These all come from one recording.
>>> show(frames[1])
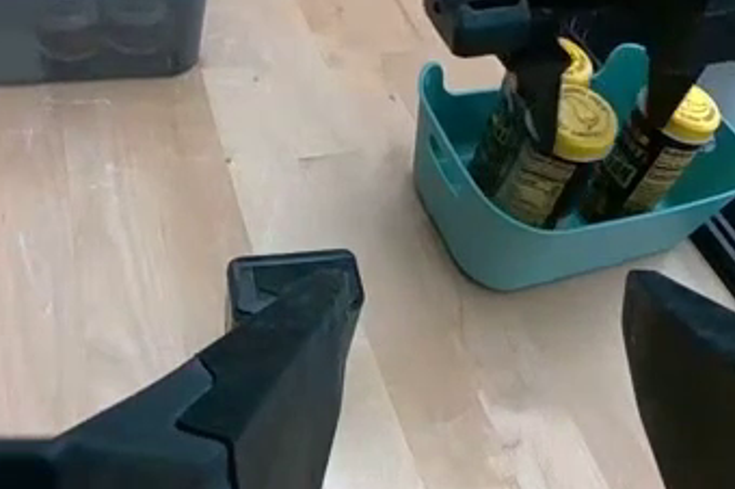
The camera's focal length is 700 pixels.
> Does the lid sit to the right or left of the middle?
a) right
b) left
a
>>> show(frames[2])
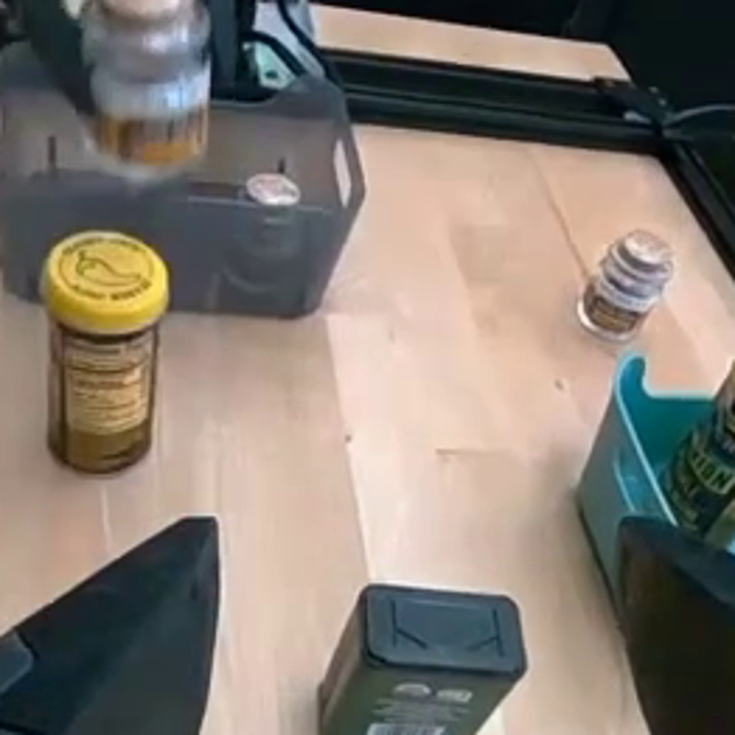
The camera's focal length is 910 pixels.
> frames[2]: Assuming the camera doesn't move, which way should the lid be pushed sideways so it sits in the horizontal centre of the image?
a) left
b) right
b
